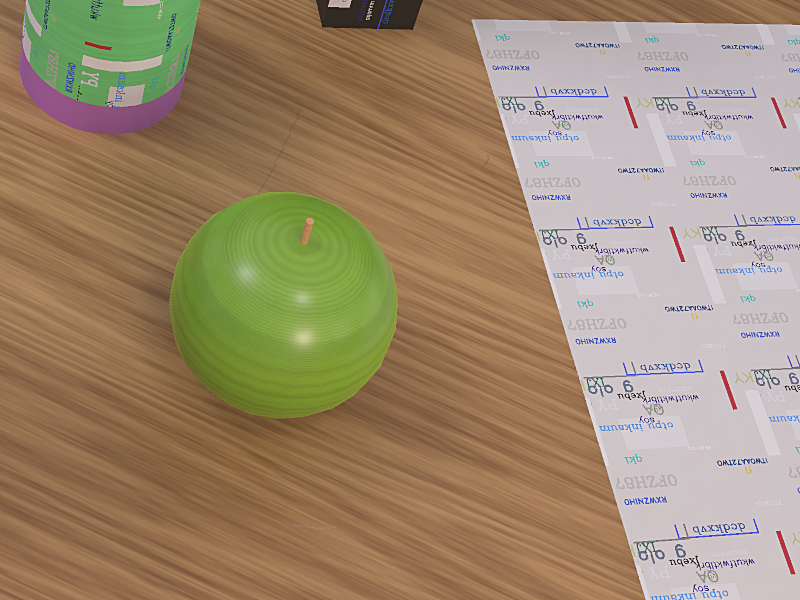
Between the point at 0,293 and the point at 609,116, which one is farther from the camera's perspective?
the point at 609,116

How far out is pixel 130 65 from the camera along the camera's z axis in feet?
2.130

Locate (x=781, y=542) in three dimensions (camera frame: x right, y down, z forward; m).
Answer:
(0.130, 0.083, 0.639)

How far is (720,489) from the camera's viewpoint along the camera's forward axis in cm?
64.6

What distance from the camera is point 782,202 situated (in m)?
0.735

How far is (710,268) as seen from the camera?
2.315ft

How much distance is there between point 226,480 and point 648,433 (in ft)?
0.496

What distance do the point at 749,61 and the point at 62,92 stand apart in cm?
29.0

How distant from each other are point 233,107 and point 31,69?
76 millimetres

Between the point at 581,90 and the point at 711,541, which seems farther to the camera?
the point at 581,90

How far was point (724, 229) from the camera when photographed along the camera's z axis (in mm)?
719

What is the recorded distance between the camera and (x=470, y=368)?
65.2 cm

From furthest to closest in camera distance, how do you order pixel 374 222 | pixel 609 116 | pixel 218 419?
pixel 609 116 → pixel 374 222 → pixel 218 419

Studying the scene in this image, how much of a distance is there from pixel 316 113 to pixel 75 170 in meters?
0.097

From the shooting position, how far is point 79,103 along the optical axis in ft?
2.179

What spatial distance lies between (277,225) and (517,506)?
12.6 cm

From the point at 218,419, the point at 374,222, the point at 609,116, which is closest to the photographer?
the point at 218,419

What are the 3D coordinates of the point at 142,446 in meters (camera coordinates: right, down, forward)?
(-0.083, 0.047, 0.603)

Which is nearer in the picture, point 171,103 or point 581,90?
point 171,103

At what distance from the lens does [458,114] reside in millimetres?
723

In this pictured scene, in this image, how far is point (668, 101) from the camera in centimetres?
75.4

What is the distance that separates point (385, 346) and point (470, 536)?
70 millimetres

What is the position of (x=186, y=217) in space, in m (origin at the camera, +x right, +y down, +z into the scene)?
(-0.075, -0.029, 0.662)
